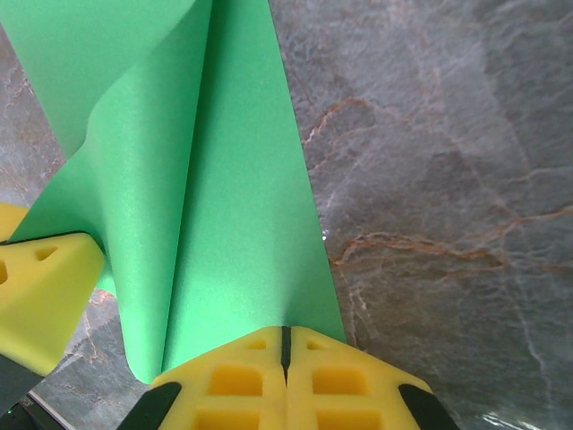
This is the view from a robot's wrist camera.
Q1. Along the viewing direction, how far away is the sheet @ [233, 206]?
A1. Looks like 8.5 centimetres.

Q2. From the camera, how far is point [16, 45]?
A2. Around 11.6 centimetres.

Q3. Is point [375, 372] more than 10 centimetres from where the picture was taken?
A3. no

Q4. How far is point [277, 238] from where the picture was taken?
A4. 8.2 centimetres, roughly.

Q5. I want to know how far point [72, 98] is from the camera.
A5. I'd say 10.9 centimetres.

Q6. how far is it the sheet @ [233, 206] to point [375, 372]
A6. Looks like 4.8 centimetres.

